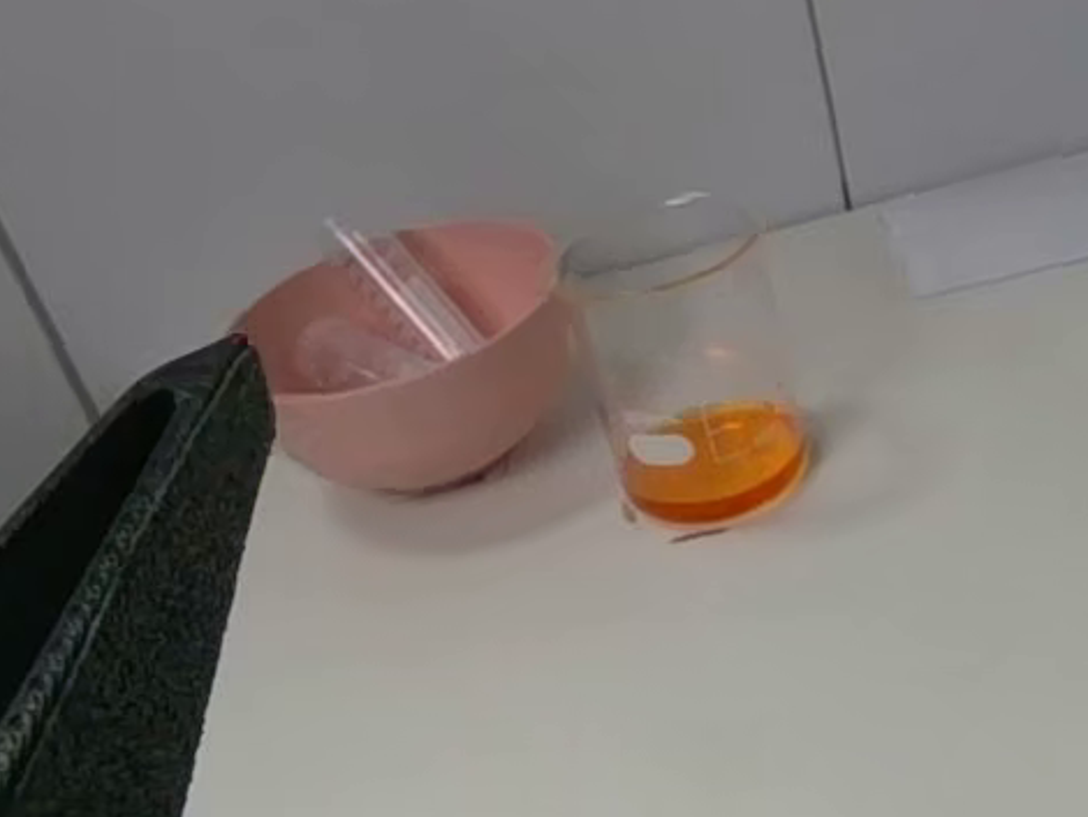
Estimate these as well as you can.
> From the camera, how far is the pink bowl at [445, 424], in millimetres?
581 millimetres.
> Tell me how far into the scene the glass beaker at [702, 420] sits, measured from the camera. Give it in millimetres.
It's roughly 542 millimetres from the lens.
